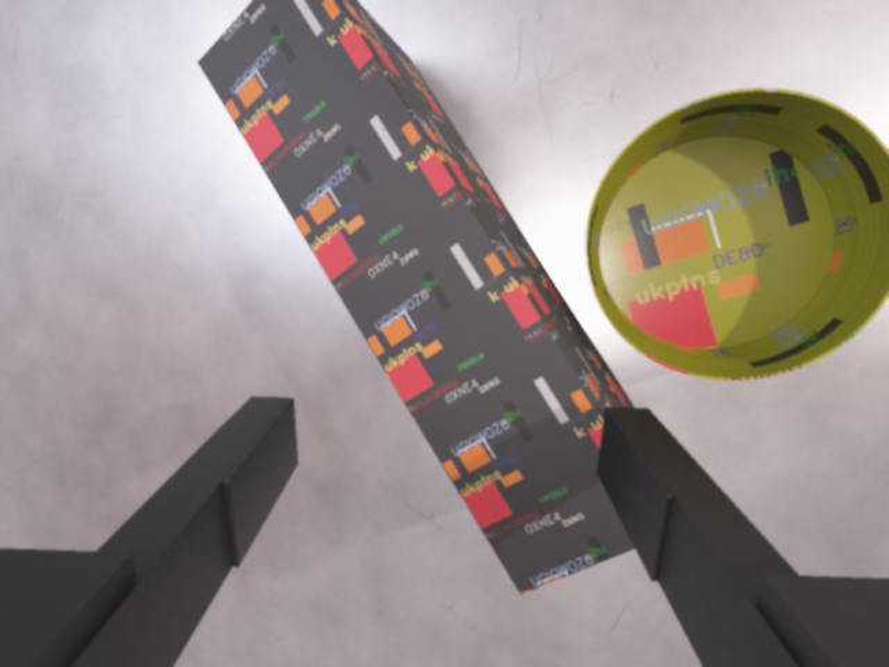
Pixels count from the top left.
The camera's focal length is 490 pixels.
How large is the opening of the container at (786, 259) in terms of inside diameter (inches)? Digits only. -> 4
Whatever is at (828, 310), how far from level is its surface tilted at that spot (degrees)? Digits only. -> 83
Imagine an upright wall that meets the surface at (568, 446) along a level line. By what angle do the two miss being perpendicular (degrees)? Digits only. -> 0
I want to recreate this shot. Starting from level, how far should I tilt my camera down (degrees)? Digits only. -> 70
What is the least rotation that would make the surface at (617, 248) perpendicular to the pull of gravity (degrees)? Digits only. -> 0
